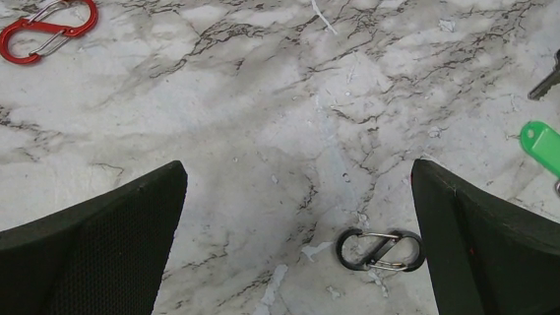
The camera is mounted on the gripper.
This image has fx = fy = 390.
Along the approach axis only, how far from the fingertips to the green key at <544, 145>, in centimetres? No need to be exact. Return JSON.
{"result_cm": 6}
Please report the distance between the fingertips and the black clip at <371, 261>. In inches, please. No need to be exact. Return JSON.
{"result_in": 4}
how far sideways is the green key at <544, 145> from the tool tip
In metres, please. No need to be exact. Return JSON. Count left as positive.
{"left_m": -0.15}
